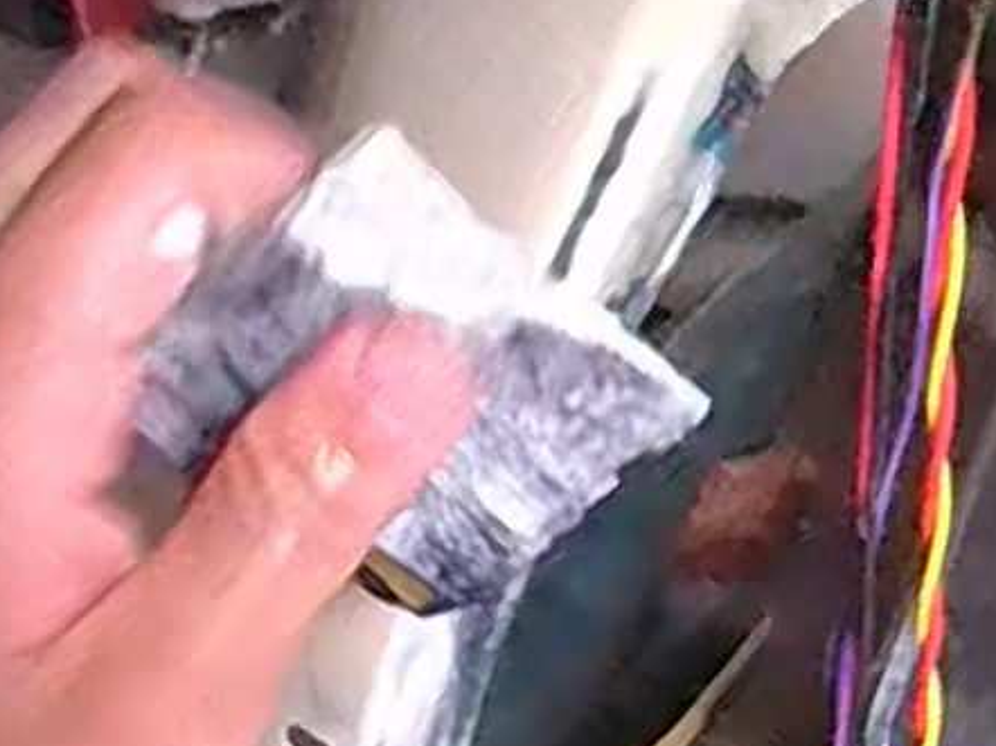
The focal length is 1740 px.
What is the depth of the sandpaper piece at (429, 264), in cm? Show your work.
Edges: (225, 245), (564, 533)
Real size ~ 6.2 cm
Apparent size = sqrt((564 - 225)**2 + (533 - 245)**2) = 445 px
Depth = focal length * real size / apparent size = 1740 * 6.2 / 445 = 24.2 cm
